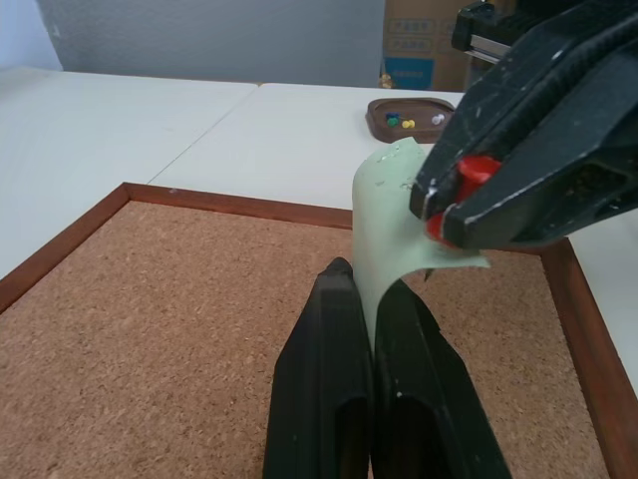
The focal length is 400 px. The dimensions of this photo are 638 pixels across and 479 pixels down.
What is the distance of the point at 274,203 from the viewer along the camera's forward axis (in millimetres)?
257

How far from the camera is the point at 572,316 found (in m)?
0.180

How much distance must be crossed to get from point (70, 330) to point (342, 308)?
16.0cm

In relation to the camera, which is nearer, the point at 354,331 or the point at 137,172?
the point at 354,331

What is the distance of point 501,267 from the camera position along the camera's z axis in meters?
0.209

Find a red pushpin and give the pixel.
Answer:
(477,170)

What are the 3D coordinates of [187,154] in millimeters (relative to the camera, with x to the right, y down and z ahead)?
(-118, -79, 350)

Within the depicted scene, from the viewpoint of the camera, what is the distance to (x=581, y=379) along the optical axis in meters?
0.156

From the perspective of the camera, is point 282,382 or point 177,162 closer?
point 282,382

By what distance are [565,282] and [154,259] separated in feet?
0.708

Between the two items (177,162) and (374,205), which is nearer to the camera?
(374,205)

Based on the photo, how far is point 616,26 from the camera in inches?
2.51

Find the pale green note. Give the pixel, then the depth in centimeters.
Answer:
[385, 211], 8.5 centimeters

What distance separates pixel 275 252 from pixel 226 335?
2.37 inches

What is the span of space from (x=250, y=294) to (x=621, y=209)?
15.5cm

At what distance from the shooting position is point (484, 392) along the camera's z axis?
0.152 metres

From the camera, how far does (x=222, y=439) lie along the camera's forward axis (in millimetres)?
138

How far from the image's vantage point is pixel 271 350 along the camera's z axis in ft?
0.551

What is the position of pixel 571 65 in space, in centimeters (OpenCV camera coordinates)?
(4.1, -2.9, 6.4)
